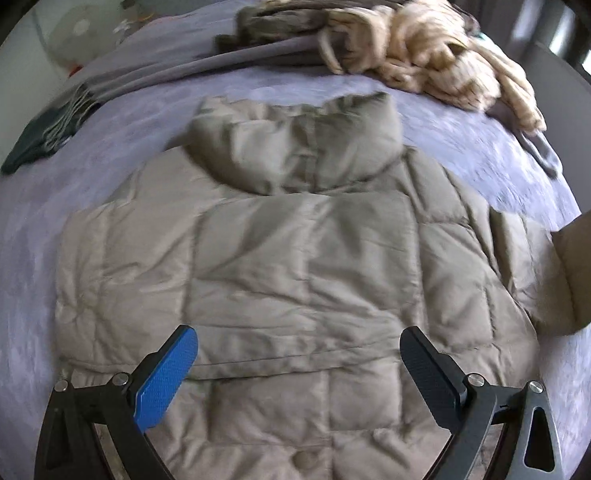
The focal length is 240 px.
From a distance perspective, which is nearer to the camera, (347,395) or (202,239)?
(347,395)

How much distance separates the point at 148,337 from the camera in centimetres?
15.6

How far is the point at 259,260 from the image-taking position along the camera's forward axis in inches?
7.23

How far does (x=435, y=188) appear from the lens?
0.729 ft

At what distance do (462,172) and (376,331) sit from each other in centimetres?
26.8

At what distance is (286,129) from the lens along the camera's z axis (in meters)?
0.235

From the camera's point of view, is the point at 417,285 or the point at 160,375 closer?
the point at 160,375

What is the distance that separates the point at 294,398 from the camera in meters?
0.147

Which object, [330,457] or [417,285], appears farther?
[417,285]

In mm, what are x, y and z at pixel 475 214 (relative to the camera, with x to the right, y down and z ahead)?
(197, -32, 215)

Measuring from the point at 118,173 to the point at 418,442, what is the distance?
1.495ft

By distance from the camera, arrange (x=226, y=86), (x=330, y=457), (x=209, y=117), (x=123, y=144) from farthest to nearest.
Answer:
(x=226, y=86), (x=123, y=144), (x=209, y=117), (x=330, y=457)

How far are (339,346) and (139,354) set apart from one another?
0.161 meters

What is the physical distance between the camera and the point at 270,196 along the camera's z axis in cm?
22.2

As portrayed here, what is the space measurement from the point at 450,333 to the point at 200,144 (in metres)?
0.299

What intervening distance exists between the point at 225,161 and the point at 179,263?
4.12 inches

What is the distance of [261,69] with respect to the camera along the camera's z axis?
0.413 m

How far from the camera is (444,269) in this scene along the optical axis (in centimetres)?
19.1

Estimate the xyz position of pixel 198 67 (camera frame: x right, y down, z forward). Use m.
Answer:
(-0.201, -0.362, 0.387)

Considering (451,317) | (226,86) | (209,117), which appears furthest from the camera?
(226,86)

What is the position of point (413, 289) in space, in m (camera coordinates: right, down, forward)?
(0.099, 0.041, 0.185)

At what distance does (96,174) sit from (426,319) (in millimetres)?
460

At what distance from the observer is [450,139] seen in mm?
313
